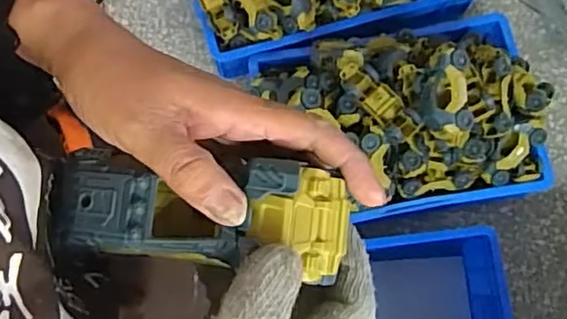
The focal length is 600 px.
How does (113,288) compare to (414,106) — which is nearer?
(113,288)

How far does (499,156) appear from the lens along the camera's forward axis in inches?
48.35

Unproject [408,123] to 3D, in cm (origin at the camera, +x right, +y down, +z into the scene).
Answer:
(22.9, -6.7, 110.2)

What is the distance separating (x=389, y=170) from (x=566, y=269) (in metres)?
0.499

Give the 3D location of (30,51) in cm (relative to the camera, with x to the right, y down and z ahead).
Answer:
(-12.9, -5.5, 30.7)

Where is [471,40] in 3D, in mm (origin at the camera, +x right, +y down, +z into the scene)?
(399, -254, 1281)

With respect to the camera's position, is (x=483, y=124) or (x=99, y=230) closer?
(x=99, y=230)

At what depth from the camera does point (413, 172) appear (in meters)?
1.169

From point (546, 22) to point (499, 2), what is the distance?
124 millimetres

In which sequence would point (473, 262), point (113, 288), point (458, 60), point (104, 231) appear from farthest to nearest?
1. point (473, 262)
2. point (458, 60)
3. point (113, 288)
4. point (104, 231)

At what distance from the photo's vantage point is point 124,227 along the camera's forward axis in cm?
29.0

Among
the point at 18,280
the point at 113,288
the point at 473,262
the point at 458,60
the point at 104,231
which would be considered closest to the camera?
the point at 18,280

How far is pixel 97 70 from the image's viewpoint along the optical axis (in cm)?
27.6

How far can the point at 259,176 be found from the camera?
0.286 m

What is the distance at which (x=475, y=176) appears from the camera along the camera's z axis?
1238mm

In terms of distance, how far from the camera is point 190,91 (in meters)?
0.282

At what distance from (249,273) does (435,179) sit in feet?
3.357

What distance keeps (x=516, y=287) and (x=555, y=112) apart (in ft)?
1.377

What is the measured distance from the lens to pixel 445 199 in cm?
124.7

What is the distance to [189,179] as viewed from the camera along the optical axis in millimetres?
270

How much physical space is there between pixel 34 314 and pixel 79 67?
11.2 cm

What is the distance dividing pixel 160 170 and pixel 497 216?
1.208m
